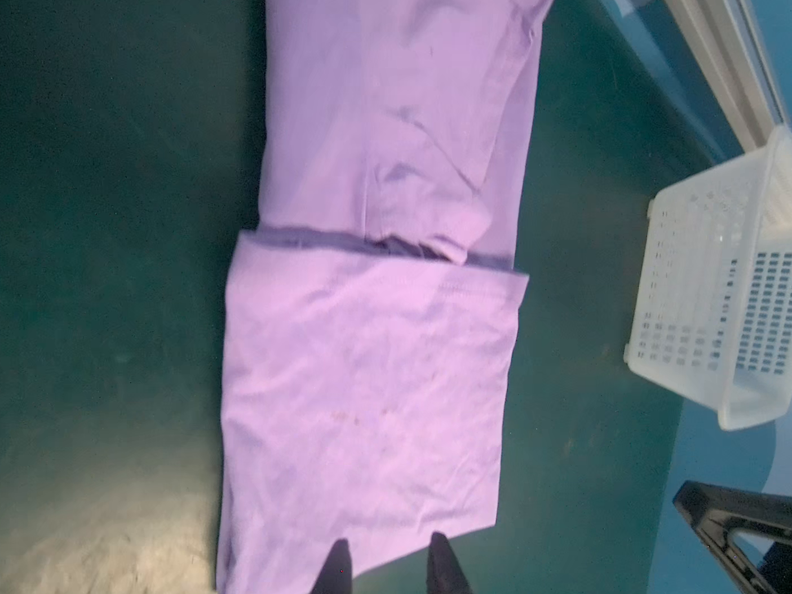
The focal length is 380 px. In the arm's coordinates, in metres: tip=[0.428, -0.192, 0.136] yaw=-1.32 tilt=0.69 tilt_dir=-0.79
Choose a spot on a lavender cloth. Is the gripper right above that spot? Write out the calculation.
Lavender cloth: pixel (369, 338)
Spot straight below the gripper: (255, 408)
Offset right in the picture ≈ 0.066 m
Offset up in the picture ≈ 0.023 m
Picture right, in the arm's axes = (cos(yaw), sin(yaw)) = (cos(-1.32), sin(-1.32)) = (0.248, -0.969)
Picture up, in the arm's axes = (-sin(yaw), cos(yaw)) = (0.969, 0.248)
Move = offset right × picture right + offset up × picture up = 0.066 × (0.248, -0.969) + 0.023 × (0.969, 0.248) = (0.039, -0.058) m
New position = tip + move = (0.428, -0.192) + (0.039, -0.058) = (0.467, -0.250) m
Length of the move = √(0.039² + (-0.058)²) = 0.070 m
Lined up (within 0.02 m)? 0.070 ≥ 0.02, so no
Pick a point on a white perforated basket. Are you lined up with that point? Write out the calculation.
White perforated basket: pixel (737, 224)
Spot straight below the gripper: (255, 408)
Offset right in the picture ≈ 0.409 m
Offset up in the picture ≈ 0.097 m
Picture right, in the arm's axes = (cos(yaw), sin(yaw)) = (cos(-1.32), sin(-1.32)) = (0.248, -0.969)
Picture up, in the arm's axes = (-sin(yaw), cos(yaw)) = (0.969, 0.248)
Move = offset right × picture right + offset up × picture up = 0.409 × (0.248, -0.969) + 0.097 × (0.969, 0.248) = (0.195, -0.372) m
New position = tip + move = (0.428, -0.192) + (0.195, -0.372) = (0.623, -0.564) m
Length of the move = √(0.195² + (-0.372)²) = 0.420 m
Lined up (within 0.02 m)? 0.420 ≥ 0.02, so no
